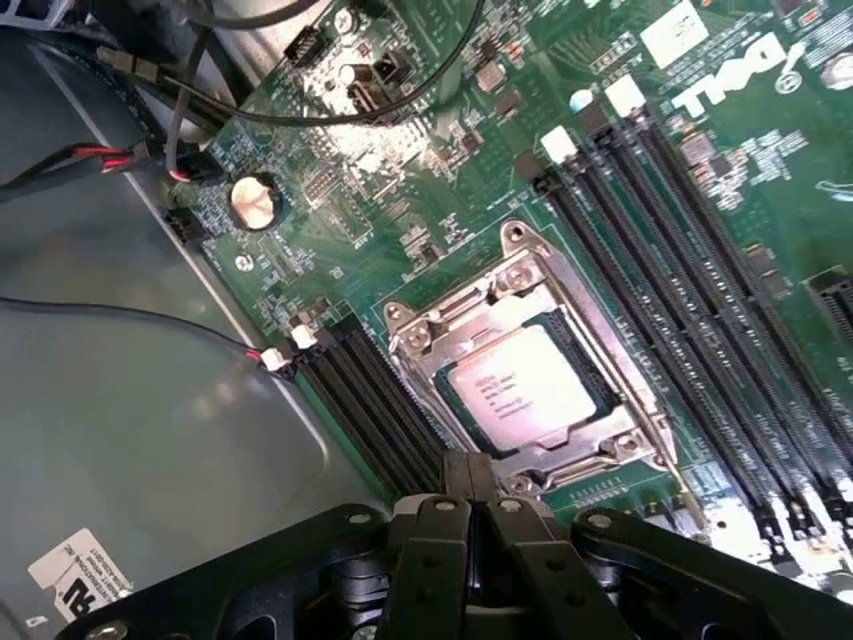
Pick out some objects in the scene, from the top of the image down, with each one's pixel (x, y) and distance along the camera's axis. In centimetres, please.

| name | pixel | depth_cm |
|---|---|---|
| black cable | [199, 48] | 17.8 |
| black cable | [64, 154] | 17.3 |
| green motherboard | [692, 160] | 14.8 |
| black cable | [56, 178] | 16.6 |
| black cable | [99, 310] | 18.2 |
| silver computer processor | [521, 364] | 18.3 |

